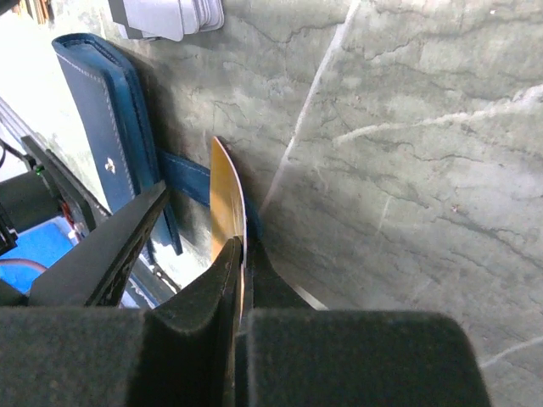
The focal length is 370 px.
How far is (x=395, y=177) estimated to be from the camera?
0.289 ft

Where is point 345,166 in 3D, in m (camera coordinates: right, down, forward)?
(0.020, -0.010, 0.098)

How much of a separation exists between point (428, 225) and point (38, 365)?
0.081 meters

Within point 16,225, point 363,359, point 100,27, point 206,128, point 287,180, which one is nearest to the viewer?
point 363,359

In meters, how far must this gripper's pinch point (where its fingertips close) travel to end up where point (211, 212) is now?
0.025

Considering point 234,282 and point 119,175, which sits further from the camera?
point 119,175

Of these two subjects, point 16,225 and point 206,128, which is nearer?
point 206,128

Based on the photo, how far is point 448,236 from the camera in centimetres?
8.5

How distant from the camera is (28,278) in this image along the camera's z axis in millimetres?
557

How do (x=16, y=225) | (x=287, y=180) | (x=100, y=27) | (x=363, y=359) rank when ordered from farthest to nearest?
(x=16, y=225) → (x=100, y=27) → (x=287, y=180) → (x=363, y=359)

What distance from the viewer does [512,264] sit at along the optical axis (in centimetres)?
7.7

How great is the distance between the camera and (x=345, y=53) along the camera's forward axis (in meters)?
0.083

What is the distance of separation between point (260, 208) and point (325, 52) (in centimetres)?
6.6

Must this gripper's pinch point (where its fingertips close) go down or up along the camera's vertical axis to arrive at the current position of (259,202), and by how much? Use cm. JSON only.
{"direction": "up", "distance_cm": 1.8}

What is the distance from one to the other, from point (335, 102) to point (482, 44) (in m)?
0.035

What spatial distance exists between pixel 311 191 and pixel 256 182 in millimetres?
27

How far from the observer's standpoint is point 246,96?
115 millimetres

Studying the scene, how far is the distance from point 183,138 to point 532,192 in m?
0.128

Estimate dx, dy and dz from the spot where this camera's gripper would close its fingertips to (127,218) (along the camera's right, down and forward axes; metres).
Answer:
(-0.053, -0.012, 0.008)

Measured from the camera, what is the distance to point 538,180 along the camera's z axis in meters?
0.066

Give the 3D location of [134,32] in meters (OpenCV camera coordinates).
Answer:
(-0.050, -0.062, 0.131)

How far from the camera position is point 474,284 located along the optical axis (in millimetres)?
86

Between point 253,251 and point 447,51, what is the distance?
83 mm

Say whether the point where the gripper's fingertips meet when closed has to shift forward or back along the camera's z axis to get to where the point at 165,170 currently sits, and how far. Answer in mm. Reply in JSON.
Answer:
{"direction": "forward", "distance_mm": 28}

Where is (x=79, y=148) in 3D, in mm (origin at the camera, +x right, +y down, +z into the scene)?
(-165, -47, 309)

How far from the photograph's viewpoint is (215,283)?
0.313 ft
